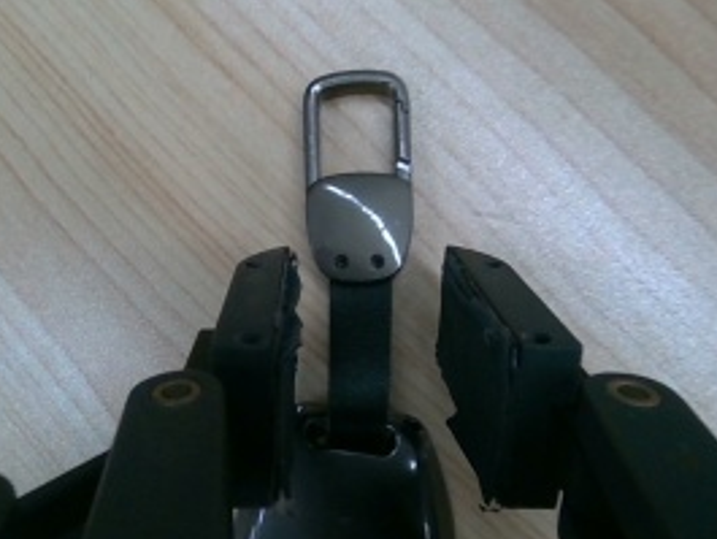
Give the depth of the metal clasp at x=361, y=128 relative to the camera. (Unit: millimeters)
122
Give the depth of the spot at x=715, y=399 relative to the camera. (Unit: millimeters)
117
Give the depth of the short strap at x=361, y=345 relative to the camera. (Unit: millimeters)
92
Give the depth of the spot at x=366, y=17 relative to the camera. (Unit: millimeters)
123
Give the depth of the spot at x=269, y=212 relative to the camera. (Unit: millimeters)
122
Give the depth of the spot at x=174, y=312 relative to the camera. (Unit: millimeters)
122
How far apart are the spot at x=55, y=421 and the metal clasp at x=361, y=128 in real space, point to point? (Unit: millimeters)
90
